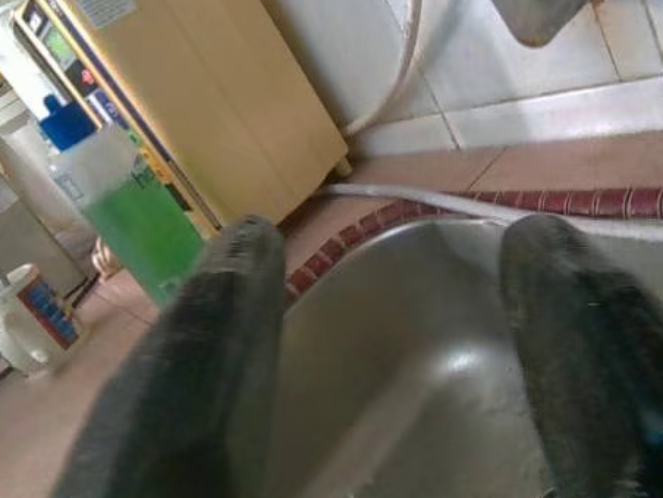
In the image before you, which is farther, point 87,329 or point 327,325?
point 87,329

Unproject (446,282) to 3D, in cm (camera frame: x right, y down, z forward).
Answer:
(9.0, 2.6, 45.8)

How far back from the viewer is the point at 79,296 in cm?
67.9

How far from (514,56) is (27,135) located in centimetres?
71.1

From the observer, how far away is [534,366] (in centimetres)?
8.4

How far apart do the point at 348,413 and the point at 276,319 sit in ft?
1.401

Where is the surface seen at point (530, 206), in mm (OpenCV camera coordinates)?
(125, -27, 366)

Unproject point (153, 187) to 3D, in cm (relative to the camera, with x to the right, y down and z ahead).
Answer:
(-13.2, -4.6, 44.0)

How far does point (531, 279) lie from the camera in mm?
87

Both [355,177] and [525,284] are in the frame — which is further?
[355,177]

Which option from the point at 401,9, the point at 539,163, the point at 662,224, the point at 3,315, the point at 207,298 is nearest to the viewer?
the point at 207,298

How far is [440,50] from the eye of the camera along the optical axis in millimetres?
439

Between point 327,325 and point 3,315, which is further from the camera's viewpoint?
point 3,315

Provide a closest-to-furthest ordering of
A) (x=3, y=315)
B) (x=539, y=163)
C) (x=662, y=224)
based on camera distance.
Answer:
(x=662, y=224)
(x=539, y=163)
(x=3, y=315)

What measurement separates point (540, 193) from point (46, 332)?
475 mm

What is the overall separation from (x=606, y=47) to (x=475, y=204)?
0.417 ft

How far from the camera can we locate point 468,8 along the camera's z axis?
396 mm

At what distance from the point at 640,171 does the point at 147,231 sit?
33.2 centimetres

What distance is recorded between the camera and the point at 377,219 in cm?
47.5

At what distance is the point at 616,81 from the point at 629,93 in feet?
0.035

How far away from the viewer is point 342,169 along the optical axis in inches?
22.47

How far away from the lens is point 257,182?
20.39 inches

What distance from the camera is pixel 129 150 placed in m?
0.428
